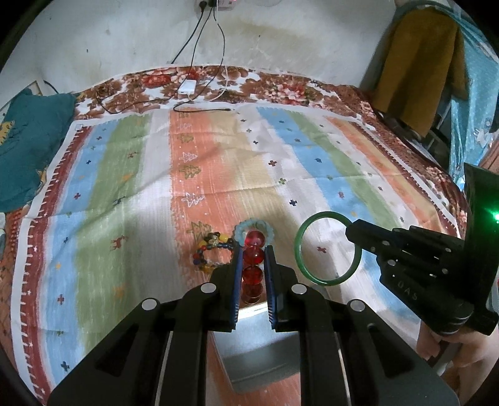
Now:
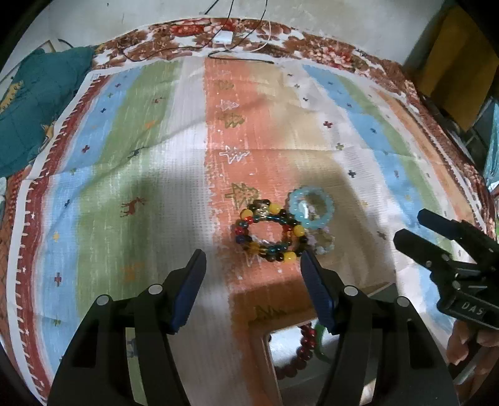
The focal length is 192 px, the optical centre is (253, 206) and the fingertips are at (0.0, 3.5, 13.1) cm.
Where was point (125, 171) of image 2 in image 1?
[112, 216]
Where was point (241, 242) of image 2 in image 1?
[199, 264]
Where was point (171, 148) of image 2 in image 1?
[145, 198]
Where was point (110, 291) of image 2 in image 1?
[105, 306]
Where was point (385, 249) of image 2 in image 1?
[325, 260]
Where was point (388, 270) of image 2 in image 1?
[331, 278]
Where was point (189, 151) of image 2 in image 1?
[158, 199]
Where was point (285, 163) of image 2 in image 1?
[233, 202]
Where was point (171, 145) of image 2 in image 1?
[144, 195]
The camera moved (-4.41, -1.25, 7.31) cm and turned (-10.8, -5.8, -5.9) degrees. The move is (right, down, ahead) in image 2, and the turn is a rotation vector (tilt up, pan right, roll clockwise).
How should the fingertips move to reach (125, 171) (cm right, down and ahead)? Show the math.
Same point in image 1: (112, 216)
Lens distortion: too large to triangulate
Depth by eye ≈ 21.1 cm
Right of the camera ≈ -16.8 cm
Down from the camera ≈ -4.5 cm
Offset = (right, down, depth) - fingertips = (-16.8, -4.5, 21.1) - (0.0, 3.5, 13.1) = (-16.8, -8.0, 8.0) cm
Would the fingertips close on that exact spot? no
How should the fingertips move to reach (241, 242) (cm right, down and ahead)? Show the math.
Same point in image 1: (199, 264)
Lens distortion: too large to triangulate
Depth by eye ≈ 20.7 cm
Right of the camera = (x - centre x) · depth / focal length = (241 - 253) · 20.7 / 192 = -1.3 cm
Down from the camera = (y - centre y) · depth / focal length = (242 - 206) · 20.7 / 192 = 3.9 cm
Offset = (right, down, depth) - fingertips = (-1.3, 3.9, 20.7) - (0.0, 3.5, 13.1) = (-1.3, 0.4, 7.6) cm
Would the fingertips close on that exact spot? no
